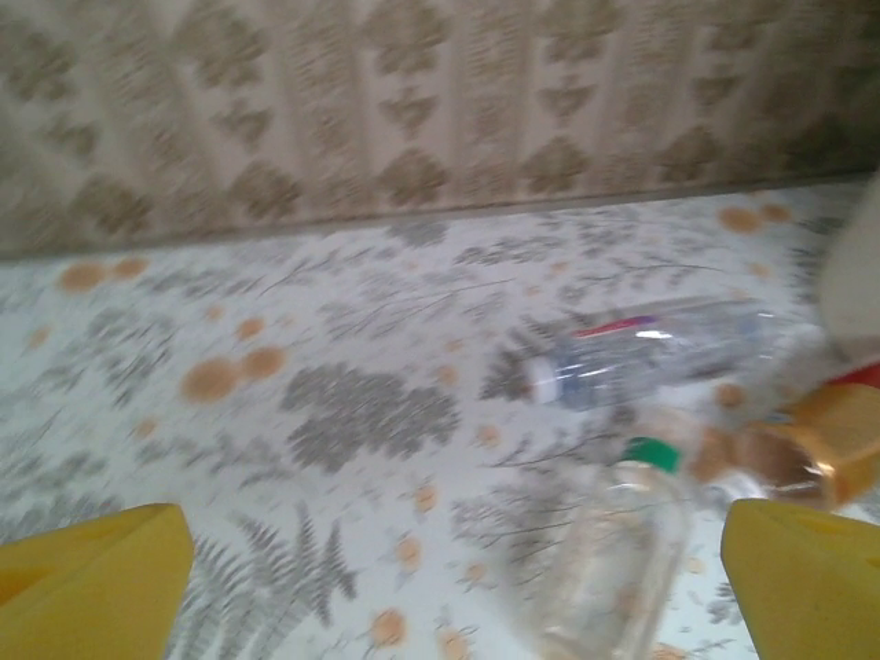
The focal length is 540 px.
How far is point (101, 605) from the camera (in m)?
0.071
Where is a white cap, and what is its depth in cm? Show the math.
Position in the image: (539, 371)
Edges: (535, 357), (548, 402)
Span in the image = sqrt((548 - 535)^2 + (402 - 357)^2) = 47 px
Actual span: about 3.1 cm
Distance from the camera = focal length * actual span / span in the image = 540 * 3.1 / 47 = 35.6 cm
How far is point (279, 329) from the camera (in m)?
0.434
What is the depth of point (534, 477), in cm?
35.6
